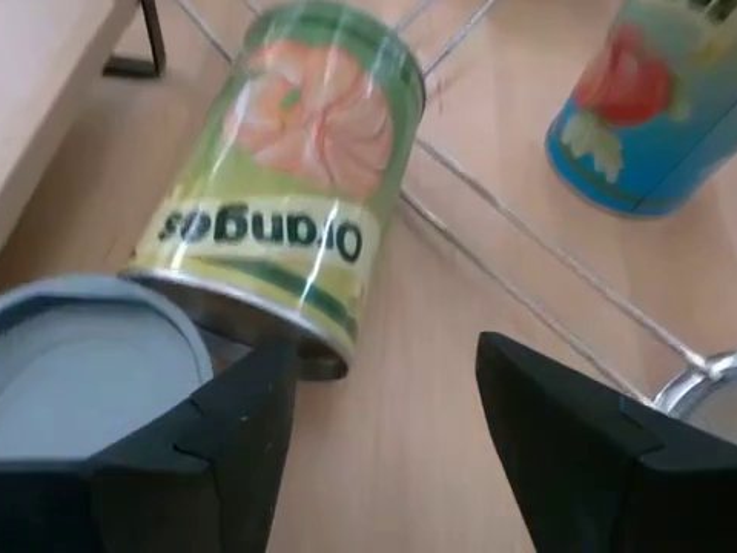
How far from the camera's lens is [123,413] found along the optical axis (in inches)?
4.04

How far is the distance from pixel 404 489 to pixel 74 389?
9.7 cm

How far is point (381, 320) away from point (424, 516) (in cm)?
6.5

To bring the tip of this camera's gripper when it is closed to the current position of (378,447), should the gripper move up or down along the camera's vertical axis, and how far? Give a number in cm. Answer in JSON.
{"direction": "down", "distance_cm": 3.5}

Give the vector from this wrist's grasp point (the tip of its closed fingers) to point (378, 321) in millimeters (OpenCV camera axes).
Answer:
(-3, -2, 69)

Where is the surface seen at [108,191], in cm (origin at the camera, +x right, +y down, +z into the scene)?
(-10.4, -3.4, 19.3)

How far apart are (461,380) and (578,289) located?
0.202 feet

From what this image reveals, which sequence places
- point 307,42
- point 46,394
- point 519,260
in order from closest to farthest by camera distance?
1. point 46,394
2. point 307,42
3. point 519,260

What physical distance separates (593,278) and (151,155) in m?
0.185

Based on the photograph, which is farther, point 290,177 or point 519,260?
point 519,260

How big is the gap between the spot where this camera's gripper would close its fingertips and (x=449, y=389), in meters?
0.066

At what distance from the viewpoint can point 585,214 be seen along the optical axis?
0.696ft

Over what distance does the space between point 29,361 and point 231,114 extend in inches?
3.03

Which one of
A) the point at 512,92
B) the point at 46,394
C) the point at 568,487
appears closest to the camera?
the point at 568,487

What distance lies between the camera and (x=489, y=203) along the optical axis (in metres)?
0.209

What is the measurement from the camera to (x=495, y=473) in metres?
0.157

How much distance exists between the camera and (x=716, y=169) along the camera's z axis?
0.193 meters

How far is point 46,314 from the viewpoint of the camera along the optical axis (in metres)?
0.111

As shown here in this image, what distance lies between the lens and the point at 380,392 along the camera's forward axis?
165 millimetres

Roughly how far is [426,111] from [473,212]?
5.9 centimetres

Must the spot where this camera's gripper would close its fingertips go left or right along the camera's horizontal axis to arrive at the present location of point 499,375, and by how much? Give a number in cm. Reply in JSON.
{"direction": "right", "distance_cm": 1.9}

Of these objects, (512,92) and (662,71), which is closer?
(662,71)

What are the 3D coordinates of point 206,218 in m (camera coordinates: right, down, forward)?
(-0.037, -0.013, 0.113)

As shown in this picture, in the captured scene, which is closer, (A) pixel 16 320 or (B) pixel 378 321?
(A) pixel 16 320

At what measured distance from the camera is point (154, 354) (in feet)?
0.354

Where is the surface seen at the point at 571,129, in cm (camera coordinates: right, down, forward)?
(8.4, -6.0, 20.8)

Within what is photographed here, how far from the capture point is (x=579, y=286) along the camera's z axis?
194 millimetres
